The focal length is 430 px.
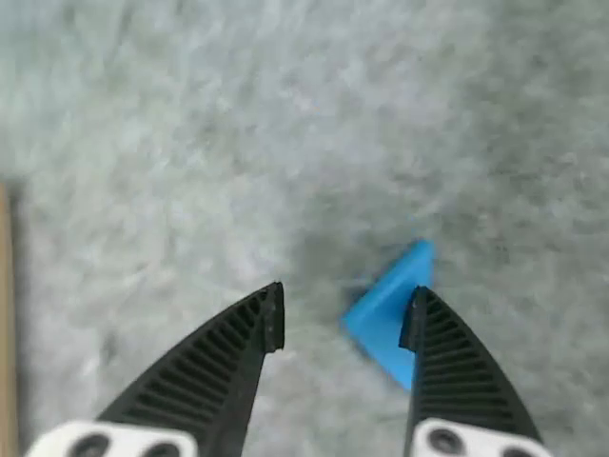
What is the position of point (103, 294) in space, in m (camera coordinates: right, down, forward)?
(-0.064, 0.020, 0.130)

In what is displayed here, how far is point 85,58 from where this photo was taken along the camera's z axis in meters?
0.119

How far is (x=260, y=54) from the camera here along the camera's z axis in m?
0.119

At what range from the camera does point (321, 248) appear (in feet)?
0.420

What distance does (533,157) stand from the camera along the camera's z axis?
4.90 inches

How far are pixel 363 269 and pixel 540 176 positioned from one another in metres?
0.058

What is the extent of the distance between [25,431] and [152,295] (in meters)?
0.065

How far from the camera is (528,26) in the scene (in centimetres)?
11.9

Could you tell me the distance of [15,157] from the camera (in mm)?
124

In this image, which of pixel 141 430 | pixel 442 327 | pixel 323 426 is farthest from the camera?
pixel 323 426

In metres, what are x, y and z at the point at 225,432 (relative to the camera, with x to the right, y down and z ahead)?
(-0.017, 0.038, 0.081)

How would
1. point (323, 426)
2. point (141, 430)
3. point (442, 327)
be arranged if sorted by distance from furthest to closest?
1. point (323, 426)
2. point (442, 327)
3. point (141, 430)

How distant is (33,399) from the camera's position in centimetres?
13.7

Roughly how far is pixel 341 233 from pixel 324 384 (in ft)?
0.157

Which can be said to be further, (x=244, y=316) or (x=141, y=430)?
(x=244, y=316)

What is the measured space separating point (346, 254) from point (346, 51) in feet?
0.189

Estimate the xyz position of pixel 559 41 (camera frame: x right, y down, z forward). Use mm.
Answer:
(69, -52, 120)

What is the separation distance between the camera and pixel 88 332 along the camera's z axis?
5.22 inches

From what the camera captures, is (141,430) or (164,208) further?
(164,208)

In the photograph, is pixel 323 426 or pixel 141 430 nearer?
pixel 141 430

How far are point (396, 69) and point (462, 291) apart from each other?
0.224 feet

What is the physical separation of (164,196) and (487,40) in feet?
0.333

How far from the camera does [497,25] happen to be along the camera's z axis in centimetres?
11.9
